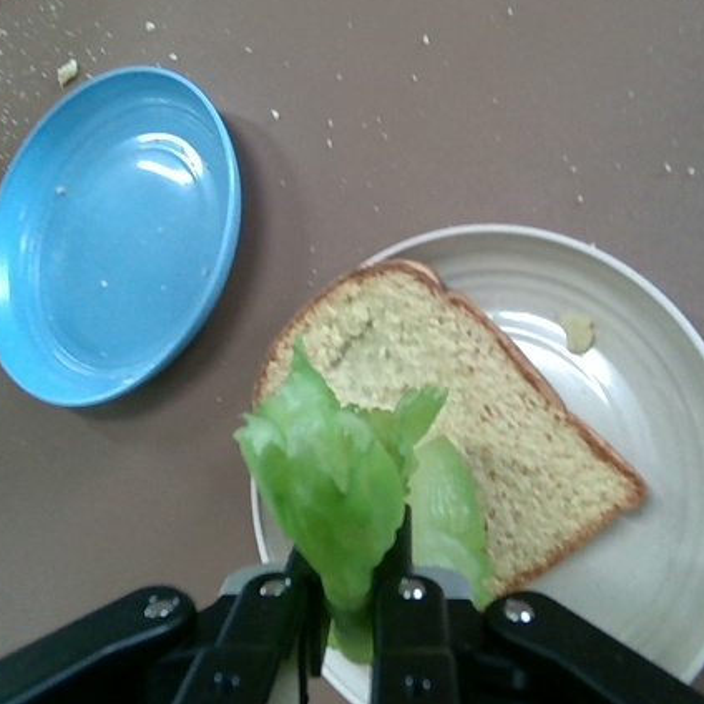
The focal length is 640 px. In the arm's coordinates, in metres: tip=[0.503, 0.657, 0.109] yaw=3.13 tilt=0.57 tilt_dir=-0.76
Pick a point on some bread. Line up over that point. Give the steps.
Bread: at (387, 332)
Where the gripper would land: (437, 528)
Gap right in the image ≈ -0.031 m
Gap up in the image ≈ 0.075 m
Image right, in the arm's axes = (cos(yaw), sin(yaw)) = (cos(3.13), sin(3.13)) = (-1.000, 0.012)
Image up, in the arm's axes = (-sin(yaw), cos(yaw)) = (-0.012, -1.000)
Move = gap right * image right + gap up * image up = -0.031 * (-1.000, 0.012) + 0.075 * (-0.012, -1.000) = (0.030, -0.075) m
New position = tip + move = (0.503, 0.657) + (0.030, -0.075) = (0.533, 0.582) m
Length of the move = sqrt(0.030^2 + (-0.075)^2) = 0.081 m
Lined up before the move (within 0.02 m)? 0.081 >= 0.02, so no
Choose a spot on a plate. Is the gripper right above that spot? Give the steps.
Plate: at (110, 241)
Where the gripper would land: (437, 528)
Gap right in the image ≈ -0.232 m
Gap up in the image ≈ 0.160 m
Image right, in the arm's axes = (cos(yaw), sin(yaw)) = (cos(3.13), sin(3.13)) = (-1.000, 0.012)
Image up, in the arm's axes = (-sin(yaw), cos(yaw)) = (-0.012, -1.000)
Move = gap right * image right + gap up * image up = -0.232 * (-1.000, 0.012) + 0.160 * (-0.012, -1.000) = (0.230, -0.163) m
New position = tip + move = (0.503, 0.657) + (0.230, -0.163) = (0.733, 0.494) m
Length of the move = sqrt(0.230^2 + (-0.163)^2) = 0.282 m
Lined up (within 0.02 m)? 0.282 >= 0.02, so no
